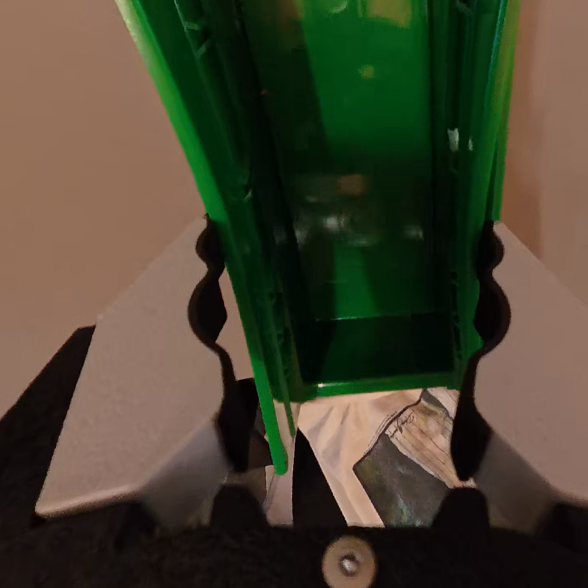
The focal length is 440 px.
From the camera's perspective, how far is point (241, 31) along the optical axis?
0.161 m

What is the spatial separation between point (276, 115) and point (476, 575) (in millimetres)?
170

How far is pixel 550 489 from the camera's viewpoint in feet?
0.194

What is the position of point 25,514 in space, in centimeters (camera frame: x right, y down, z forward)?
(-3.5, 2.9, 6.6)

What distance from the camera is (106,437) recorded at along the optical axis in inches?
2.94

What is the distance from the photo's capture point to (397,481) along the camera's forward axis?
1.683 ft

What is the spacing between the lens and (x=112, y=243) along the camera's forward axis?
370mm

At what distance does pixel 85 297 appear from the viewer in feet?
1.367

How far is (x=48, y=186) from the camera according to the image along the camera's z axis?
1.098 ft

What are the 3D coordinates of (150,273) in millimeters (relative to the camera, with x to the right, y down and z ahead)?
(-33, -6, 109)

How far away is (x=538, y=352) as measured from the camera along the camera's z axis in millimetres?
79

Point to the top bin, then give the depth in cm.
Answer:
(356, 109), 17.4 cm
